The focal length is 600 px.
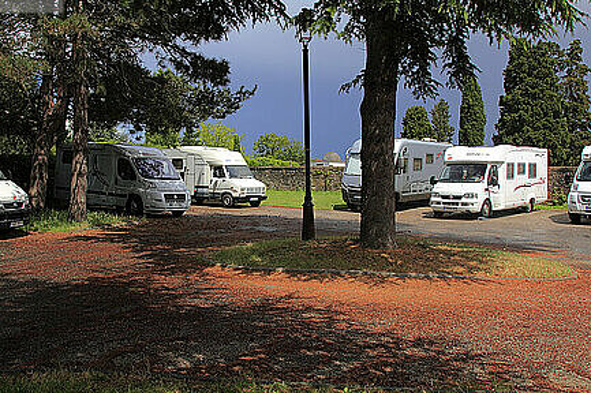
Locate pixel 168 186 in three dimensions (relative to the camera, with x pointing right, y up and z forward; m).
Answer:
(-4.64, 0.37, 21.61)

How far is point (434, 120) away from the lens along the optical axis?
6571cm

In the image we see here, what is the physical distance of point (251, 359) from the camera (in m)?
5.42

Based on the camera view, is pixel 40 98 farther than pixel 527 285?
Yes

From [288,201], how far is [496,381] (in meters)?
28.6

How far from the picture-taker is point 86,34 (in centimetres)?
1569

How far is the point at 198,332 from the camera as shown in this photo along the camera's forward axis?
635cm

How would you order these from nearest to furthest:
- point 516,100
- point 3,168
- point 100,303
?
1. point 100,303
2. point 3,168
3. point 516,100

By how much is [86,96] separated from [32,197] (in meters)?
4.26

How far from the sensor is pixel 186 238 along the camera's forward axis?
1583cm

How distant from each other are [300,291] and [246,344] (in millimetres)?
3160

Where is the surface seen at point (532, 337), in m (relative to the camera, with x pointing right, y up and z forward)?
(2.53, -1.51, 6.53)

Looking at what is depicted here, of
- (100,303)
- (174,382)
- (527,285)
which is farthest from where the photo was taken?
(527,285)

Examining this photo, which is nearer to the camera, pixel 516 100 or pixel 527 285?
pixel 527 285

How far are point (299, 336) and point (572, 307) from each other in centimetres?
410

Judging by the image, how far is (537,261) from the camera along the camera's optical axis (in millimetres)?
11885

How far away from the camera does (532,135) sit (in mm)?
39836

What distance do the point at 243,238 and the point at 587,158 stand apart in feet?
46.6

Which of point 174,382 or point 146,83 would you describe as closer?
point 174,382

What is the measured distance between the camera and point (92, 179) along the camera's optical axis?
22786 millimetres

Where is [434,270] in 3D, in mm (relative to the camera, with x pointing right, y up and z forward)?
(2446, -1309, 10677)

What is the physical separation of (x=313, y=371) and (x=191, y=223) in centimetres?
1531

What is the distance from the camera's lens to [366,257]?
11325 mm
